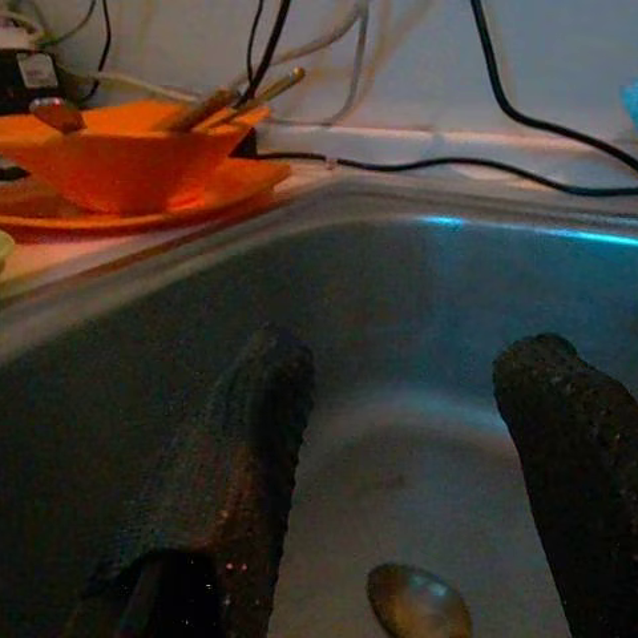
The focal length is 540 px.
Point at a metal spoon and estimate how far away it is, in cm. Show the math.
Location: (415, 604)
Edge pixels: (370, 600), (463, 600)
Span in the image = 463 - 370 = 93 px
True span ≈ 5.2 cm
Depth = focal length · true span / span in the image = 540 · 5.2 / 93 = 30.2 cm
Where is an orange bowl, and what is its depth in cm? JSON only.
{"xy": [75, 165], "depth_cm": 31.8}
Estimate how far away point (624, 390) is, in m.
0.078
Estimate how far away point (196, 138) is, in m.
0.330
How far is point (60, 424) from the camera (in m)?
0.228
